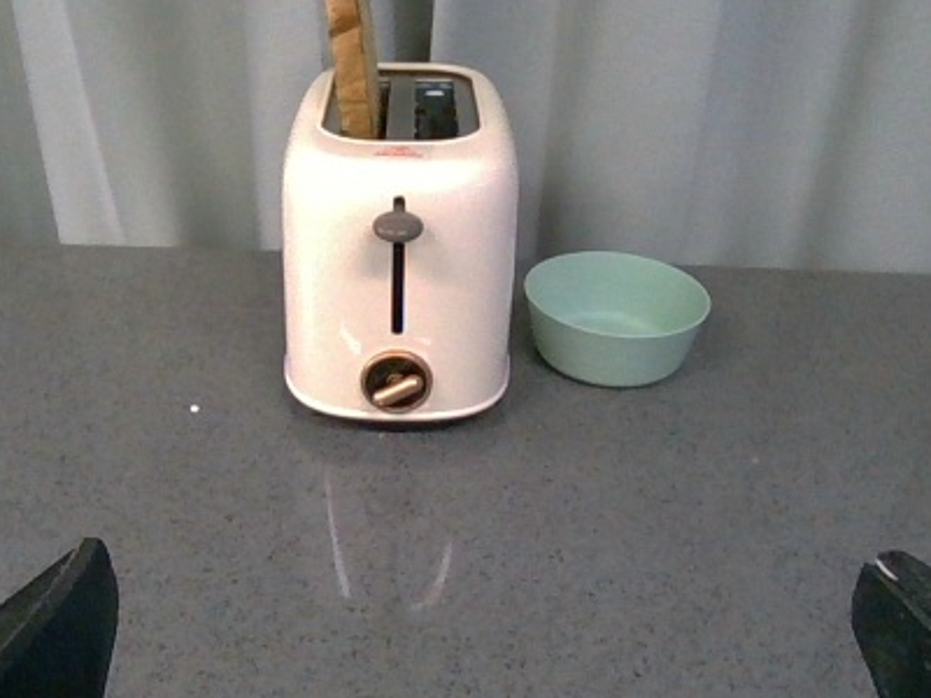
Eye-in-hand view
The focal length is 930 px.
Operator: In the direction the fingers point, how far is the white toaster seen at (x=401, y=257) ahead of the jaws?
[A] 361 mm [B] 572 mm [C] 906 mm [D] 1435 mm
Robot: [A] 361 mm
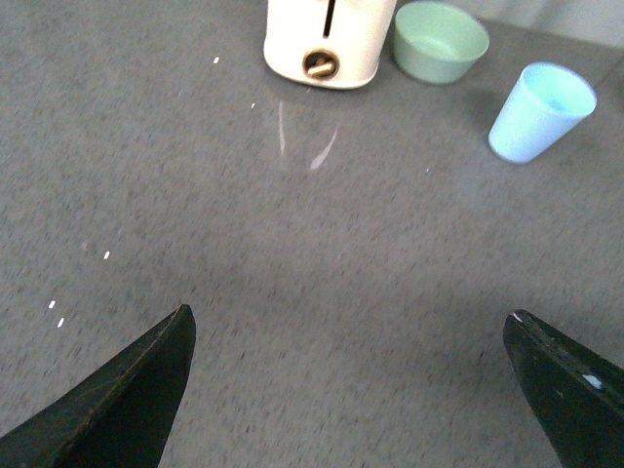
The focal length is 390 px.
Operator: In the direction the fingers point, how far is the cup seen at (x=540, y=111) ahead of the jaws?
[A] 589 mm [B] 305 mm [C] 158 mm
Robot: [B] 305 mm
